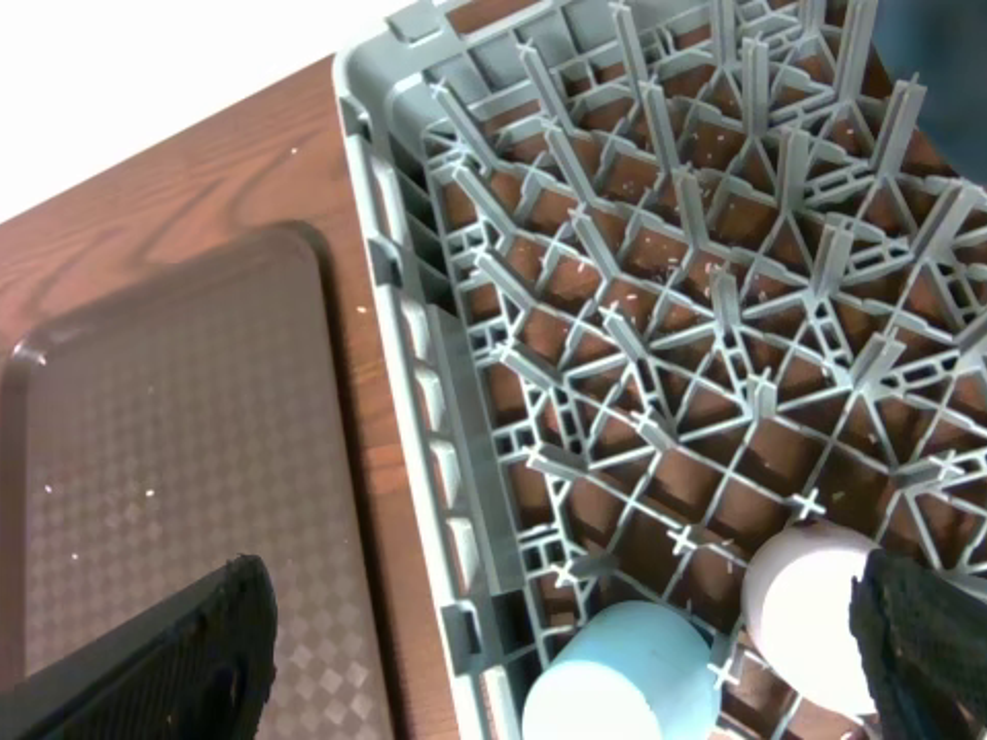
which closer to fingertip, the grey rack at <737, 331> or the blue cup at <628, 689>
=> the blue cup
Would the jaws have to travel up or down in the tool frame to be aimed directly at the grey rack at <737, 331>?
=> down
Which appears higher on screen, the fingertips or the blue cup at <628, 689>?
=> the fingertips
